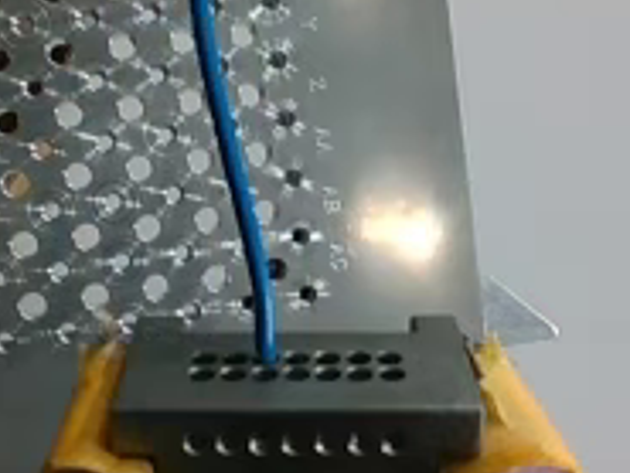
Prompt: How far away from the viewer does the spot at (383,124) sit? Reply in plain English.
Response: The spot at (383,124) has a depth from the camera of 13.7 inches.

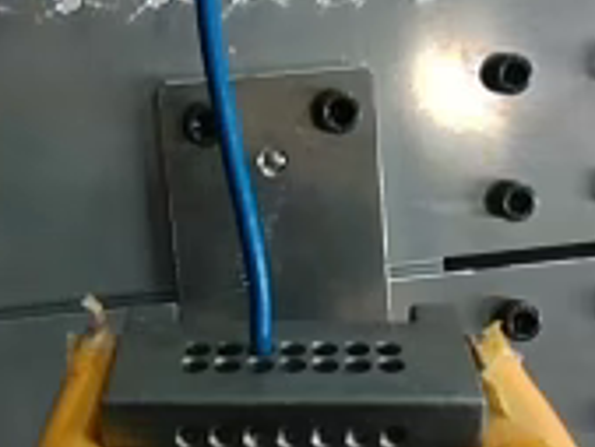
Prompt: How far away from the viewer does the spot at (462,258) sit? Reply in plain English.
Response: The spot at (462,258) has a depth from the camera of 10.2 inches.

